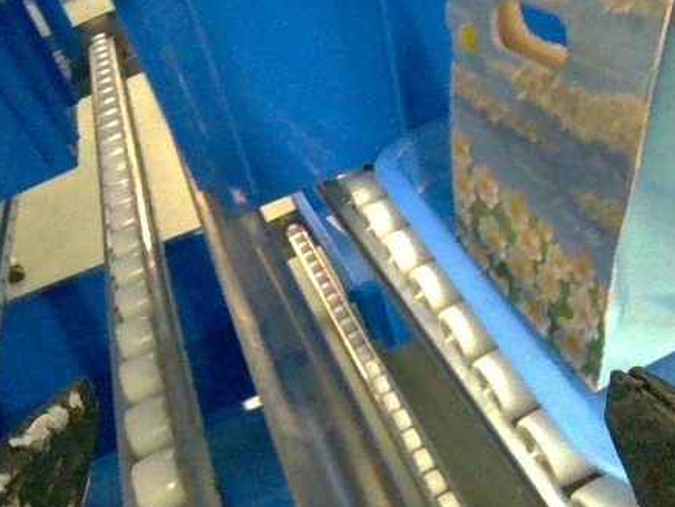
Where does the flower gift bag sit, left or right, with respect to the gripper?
right

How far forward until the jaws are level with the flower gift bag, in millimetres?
128

